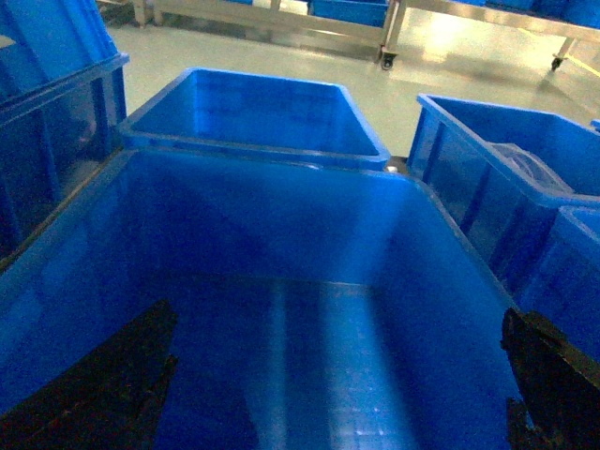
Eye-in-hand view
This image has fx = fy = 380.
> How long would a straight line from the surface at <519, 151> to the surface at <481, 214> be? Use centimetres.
18.3
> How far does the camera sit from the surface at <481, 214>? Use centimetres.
57.0
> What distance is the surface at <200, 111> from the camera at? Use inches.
31.7
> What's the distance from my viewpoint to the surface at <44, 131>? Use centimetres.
49.7
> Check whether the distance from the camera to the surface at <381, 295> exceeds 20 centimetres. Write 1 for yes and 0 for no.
1
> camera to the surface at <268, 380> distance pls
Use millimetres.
371
